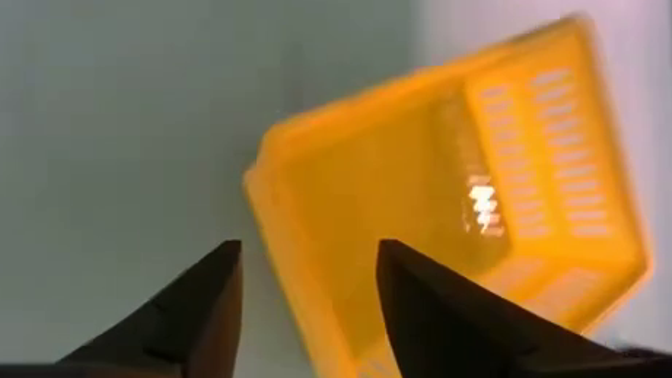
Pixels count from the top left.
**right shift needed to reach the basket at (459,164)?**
Yes.

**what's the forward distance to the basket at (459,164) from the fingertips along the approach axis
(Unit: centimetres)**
12.2 cm.

